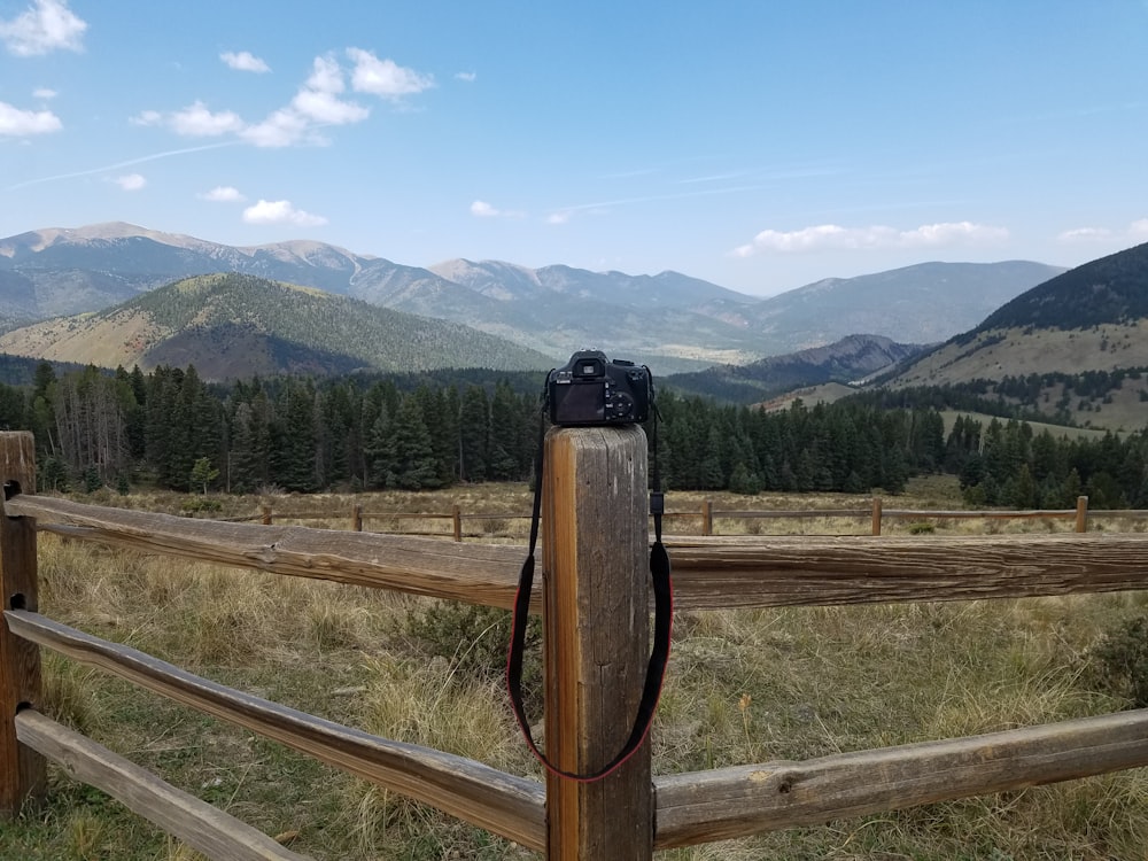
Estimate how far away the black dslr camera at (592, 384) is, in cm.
123.2
